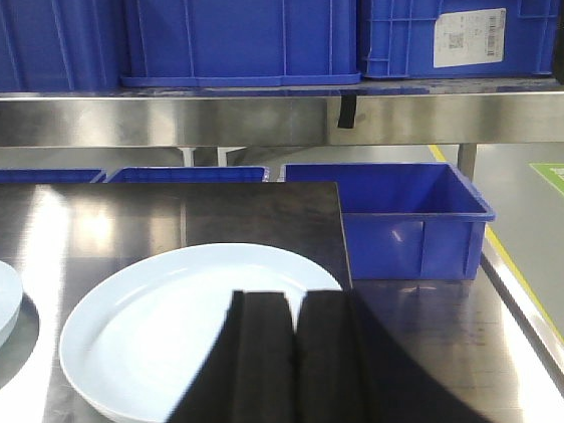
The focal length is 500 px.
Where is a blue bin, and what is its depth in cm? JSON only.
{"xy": [208, 25], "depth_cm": 72.4}
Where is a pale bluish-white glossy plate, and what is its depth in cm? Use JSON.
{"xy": [136, 340], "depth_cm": 34.2}
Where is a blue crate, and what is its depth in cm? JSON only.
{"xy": [415, 217], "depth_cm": 114.4}
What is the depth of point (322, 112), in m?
0.57
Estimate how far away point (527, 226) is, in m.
2.02
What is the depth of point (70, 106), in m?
0.58
